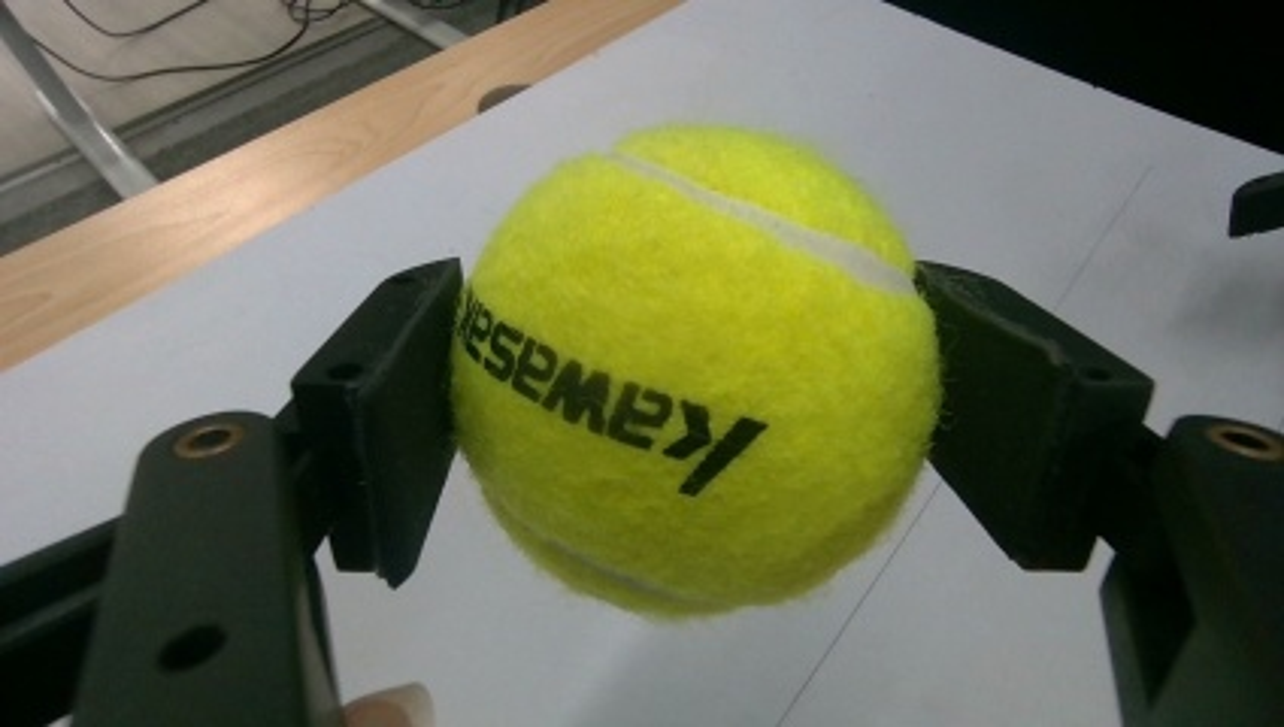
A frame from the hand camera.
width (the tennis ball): 68 millimeters
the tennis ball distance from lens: 78 millimeters
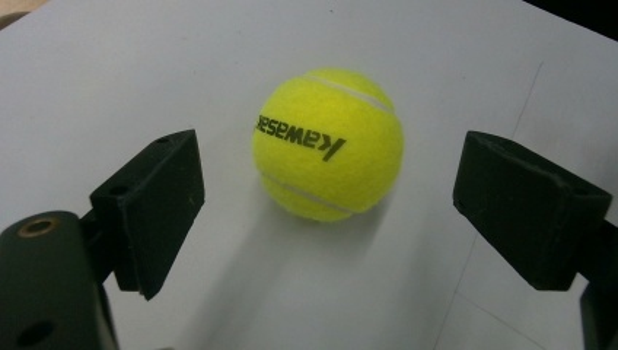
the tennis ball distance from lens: 113 millimeters
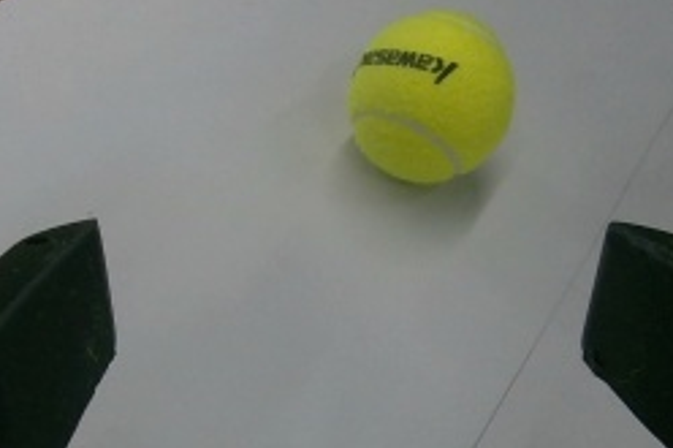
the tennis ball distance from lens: 213 millimeters
